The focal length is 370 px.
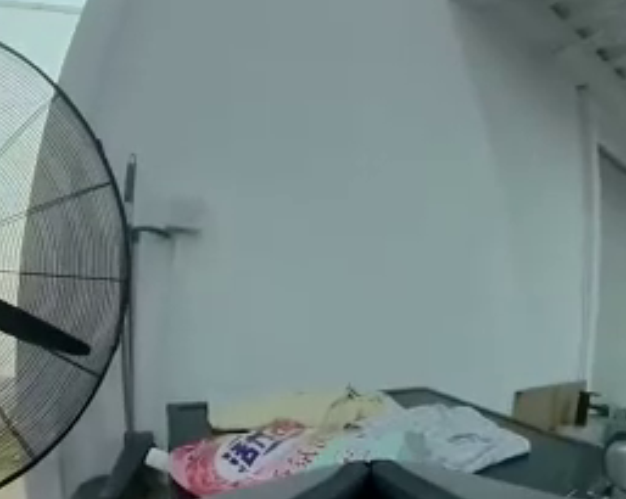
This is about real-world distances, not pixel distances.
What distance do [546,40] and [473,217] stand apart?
3.887 ft

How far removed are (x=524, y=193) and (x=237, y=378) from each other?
138.3 cm

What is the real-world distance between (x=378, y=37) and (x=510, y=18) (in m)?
0.858

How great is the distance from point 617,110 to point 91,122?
2855 mm

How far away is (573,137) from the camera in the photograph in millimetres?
1714

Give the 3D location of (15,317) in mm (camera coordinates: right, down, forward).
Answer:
(-517, 105, 549)

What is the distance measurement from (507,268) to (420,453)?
122.8 cm

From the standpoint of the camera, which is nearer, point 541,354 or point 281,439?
point 281,439

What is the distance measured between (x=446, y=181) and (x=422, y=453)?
107.0cm

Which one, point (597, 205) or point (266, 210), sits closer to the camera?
point (266, 210)

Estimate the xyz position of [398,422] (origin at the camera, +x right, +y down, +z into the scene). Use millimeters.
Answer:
(128, 265, 514)

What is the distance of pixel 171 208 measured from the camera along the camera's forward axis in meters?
0.878

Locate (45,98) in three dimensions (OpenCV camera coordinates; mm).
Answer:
(-488, -280, 588)

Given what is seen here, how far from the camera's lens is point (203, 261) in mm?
901

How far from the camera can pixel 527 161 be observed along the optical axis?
148.4cm

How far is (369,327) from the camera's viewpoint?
1.073 m

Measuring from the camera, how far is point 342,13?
1117 mm

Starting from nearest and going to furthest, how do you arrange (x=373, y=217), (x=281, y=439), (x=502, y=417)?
(x=281, y=439)
(x=502, y=417)
(x=373, y=217)

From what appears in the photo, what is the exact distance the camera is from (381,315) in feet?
3.590

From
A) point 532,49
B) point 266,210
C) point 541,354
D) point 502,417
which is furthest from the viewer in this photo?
point 532,49

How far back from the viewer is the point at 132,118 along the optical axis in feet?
2.792

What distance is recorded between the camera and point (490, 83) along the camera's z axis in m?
1.406

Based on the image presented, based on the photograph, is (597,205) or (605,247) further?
(605,247)
